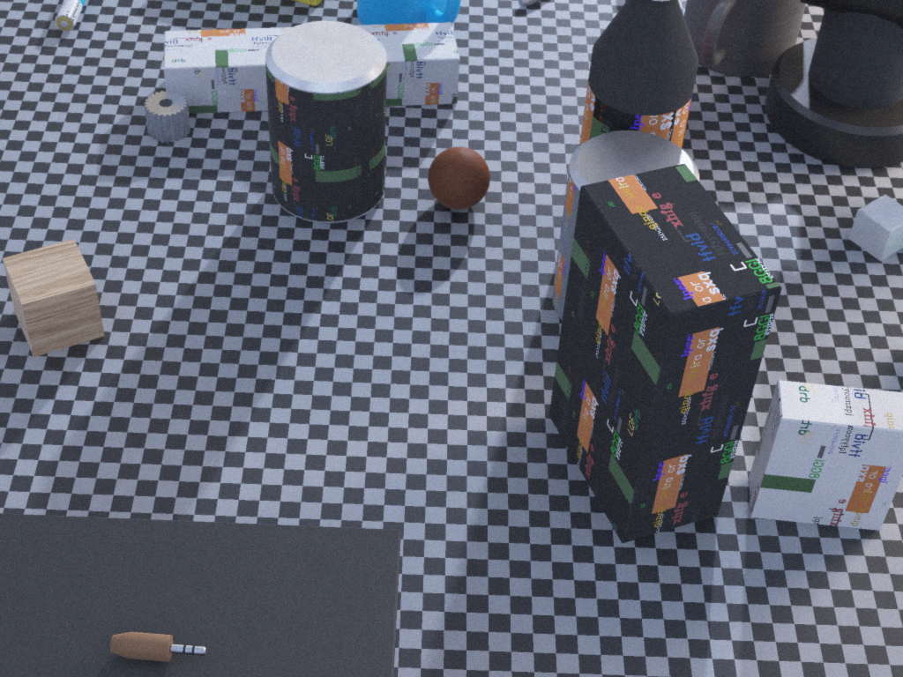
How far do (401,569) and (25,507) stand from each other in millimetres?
203

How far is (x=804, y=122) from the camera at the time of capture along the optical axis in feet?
3.305

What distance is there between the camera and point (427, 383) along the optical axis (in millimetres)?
856

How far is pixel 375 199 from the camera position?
95.4 centimetres

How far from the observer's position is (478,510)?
0.792 metres

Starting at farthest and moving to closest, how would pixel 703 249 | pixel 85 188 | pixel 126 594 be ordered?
pixel 85 188
pixel 703 249
pixel 126 594

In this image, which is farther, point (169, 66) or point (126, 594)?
point (169, 66)

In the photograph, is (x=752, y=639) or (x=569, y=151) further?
(x=569, y=151)

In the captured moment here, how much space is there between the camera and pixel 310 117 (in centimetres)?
88.7

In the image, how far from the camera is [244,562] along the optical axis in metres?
0.614

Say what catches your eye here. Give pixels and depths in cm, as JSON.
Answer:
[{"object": "can", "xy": [326, 121], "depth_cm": 88.8}, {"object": "battery", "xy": [69, 14], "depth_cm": 108.2}]

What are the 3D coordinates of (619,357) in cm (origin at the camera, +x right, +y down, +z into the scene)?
(8.3, 0.9, 72.5)

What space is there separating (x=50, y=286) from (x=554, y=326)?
0.974ft

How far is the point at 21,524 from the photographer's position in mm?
622

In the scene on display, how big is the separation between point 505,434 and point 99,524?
27.5cm

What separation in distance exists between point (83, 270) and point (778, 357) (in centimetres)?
41.3

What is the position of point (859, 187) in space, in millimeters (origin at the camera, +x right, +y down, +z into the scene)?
(278, -103, 1003)

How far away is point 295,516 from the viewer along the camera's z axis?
2.571ft
